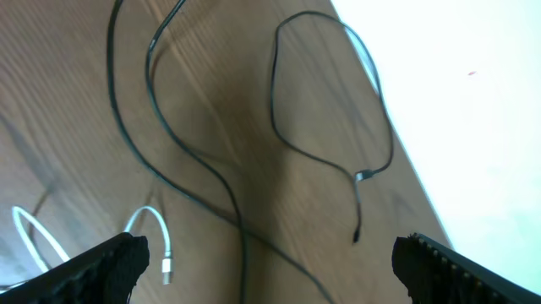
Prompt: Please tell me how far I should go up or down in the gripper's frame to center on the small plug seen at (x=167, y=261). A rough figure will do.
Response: down by 178 mm

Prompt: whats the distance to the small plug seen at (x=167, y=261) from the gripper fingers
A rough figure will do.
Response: 265 mm

